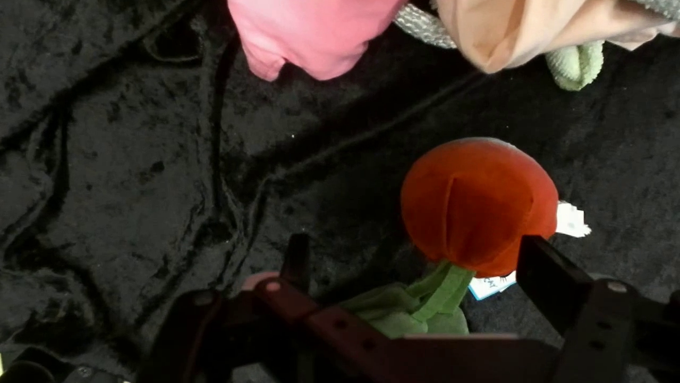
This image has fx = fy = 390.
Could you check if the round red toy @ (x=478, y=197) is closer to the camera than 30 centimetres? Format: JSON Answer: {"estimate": true}
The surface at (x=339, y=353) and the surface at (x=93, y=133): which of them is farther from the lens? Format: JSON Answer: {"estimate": "surface at (x=93, y=133)"}
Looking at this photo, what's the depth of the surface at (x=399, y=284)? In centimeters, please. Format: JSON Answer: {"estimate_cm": 24}
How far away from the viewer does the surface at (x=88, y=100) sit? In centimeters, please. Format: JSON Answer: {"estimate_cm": 22}
